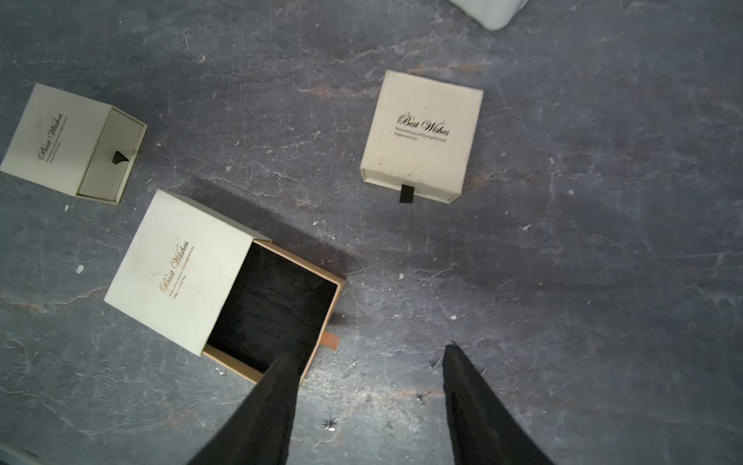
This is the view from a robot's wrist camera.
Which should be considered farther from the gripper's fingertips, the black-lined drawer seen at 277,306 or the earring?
The earring
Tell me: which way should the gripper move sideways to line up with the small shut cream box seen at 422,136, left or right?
Right
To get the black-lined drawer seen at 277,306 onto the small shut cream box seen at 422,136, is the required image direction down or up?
Up
